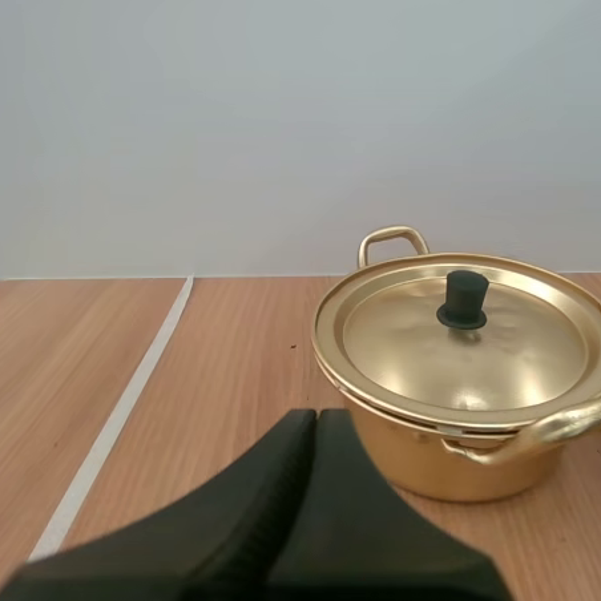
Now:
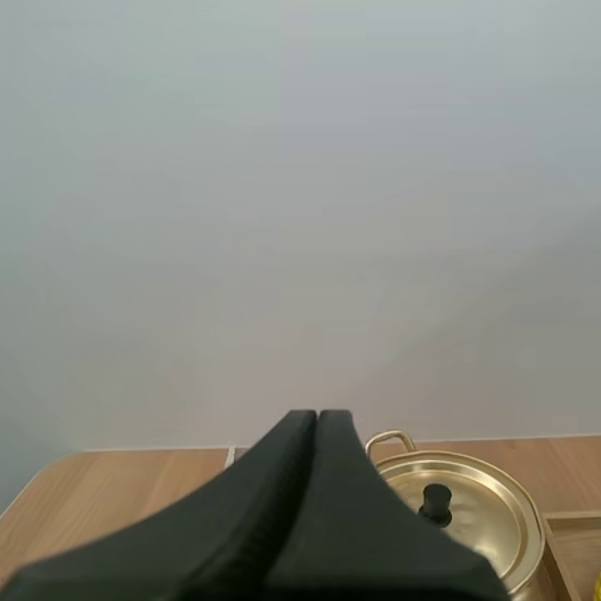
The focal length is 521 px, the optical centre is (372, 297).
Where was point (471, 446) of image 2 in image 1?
hidden
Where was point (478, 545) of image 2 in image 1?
[528, 351]
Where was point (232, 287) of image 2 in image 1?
[175, 35]
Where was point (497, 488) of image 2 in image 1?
[548, 293]
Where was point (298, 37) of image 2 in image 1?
out of view
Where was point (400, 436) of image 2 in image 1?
[409, 235]
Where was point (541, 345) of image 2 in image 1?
[599, 139]
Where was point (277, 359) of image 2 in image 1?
[243, 151]
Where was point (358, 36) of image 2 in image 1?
out of view
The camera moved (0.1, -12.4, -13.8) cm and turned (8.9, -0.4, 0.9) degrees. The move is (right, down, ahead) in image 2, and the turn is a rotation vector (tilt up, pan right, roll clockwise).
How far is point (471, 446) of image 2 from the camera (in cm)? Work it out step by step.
In image 1: hidden, so can't triangulate
Estimated depth ~ 62.7 cm
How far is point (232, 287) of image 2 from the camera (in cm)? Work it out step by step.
In image 1: (175, 35)
Lens distortion: small
Corrected for the turn = (175, 35) rotated by (-8.9, 0.4, -0.9) degrees = (188, 133)
Disparity in y = 133 - 287 = -154 px
Pixels from centre = 133 - 297 = -164 px
Depth = (focal length * move down - pixels from centre * move ahead) / disparity = (521 * (-12.4) - (-164) * (-13.8)) / (-154) = (-6460.4 - 2263.2) / (-154) = -8723.6 / (-154) = 56.6 cm
